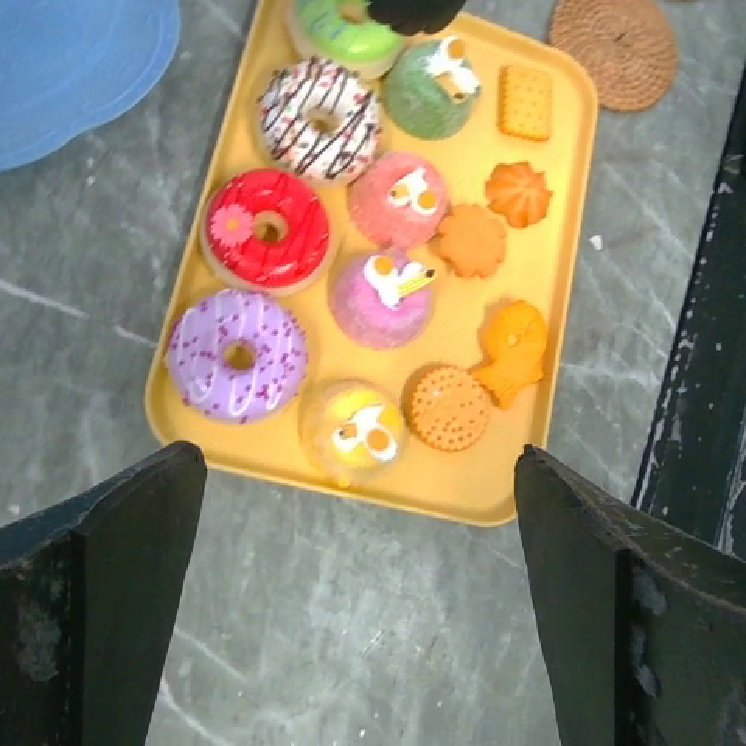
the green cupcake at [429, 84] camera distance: 0.383 m
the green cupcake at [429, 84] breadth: 0.053 m
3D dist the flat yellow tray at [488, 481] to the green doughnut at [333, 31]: 0.268 m
